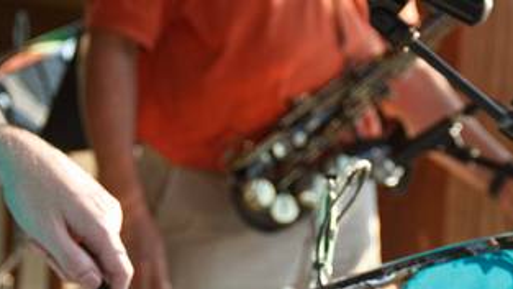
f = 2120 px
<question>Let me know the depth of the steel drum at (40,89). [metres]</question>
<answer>4.9 meters</answer>
